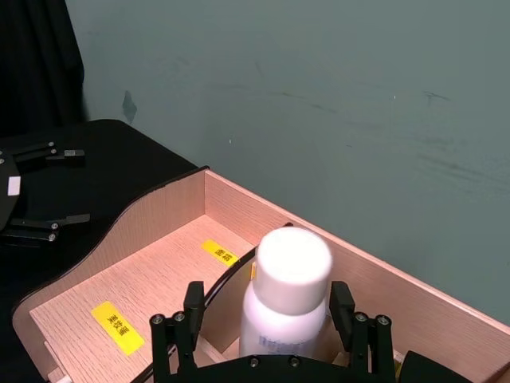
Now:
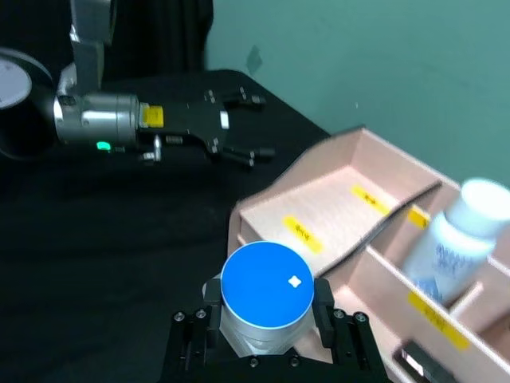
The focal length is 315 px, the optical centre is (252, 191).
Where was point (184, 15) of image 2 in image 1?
[47, 66]
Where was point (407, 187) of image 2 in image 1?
[263, 232]
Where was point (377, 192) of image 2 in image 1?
[235, 244]
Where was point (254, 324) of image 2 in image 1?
out of view
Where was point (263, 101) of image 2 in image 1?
[81, 154]
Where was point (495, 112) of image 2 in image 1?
[351, 132]
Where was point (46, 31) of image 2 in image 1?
out of view
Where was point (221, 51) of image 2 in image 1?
[98, 101]
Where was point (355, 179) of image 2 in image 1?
[210, 230]
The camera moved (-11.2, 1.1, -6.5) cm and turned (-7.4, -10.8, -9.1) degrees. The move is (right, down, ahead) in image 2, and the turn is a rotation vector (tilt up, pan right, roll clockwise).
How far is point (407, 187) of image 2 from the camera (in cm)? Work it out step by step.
Same point in image 1: (263, 232)
Lens distortion: small
With the camera's turn undone = (263, 232) rotated by (7.4, 10.8, 9.1) degrees = (319, 198)
Shift in x = 319 − 407 = -88 px
Pixels from centre = 319 − 252 = 67 px
Depth = (focal length × move right − pixels from centre × move ahead) ÷ shift = (315 × (-11.2) − 67 × (-6.5)) ÷ (-88) = (-3528 − (-435.5)) ÷ (-88) = -3092.5 ÷ (-88) = 35.1 cm
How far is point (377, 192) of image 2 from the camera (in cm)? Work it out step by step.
Same point in image 1: (235, 244)
Lens distortion: small
With the camera's turn undone = (235, 244) rotated by (7.4, 10.8, 9.1) degrees = (289, 204)
Shift in x = 289 − 377 = -88 px
Pixels from centre = 289 − 252 = 37 px
Depth = (focal length × move right − pixels from centre × move ahead) ÷ shift = (315 × (-11.2) − 37 × (-6.5)) ÷ (-88) = (-3528 − (-240.5)) ÷ (-88) = -3287.5 ÷ (-88) = 37.4 cm
